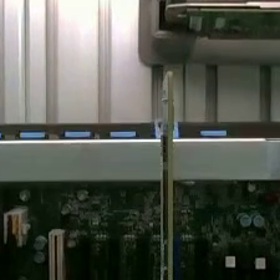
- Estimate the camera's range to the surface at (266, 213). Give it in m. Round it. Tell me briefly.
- The surface at (266, 213) has a depth from the camera of 0.34 m.
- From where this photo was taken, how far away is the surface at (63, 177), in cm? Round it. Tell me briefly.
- From the viewpoint of this photo, the surface at (63, 177) is 20 cm away.
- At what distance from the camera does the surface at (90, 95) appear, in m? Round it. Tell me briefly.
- The z-distance from the camera to the surface at (90, 95) is 0.37 m.
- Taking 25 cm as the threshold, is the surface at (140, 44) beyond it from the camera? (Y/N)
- Y
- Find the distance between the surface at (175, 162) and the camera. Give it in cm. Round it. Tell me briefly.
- Along the camera's viewing axis, the surface at (175, 162) is 20 cm out.
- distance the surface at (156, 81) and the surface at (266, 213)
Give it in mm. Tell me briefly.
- The estimated distance from the surface at (266, 213) to the surface at (156, 81) is 125 mm.
